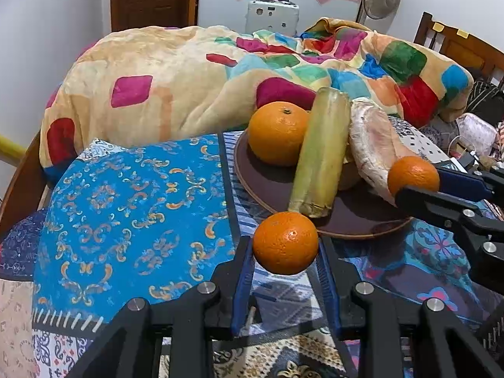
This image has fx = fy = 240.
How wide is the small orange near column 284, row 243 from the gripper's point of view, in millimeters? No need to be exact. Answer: about 31 millimetres
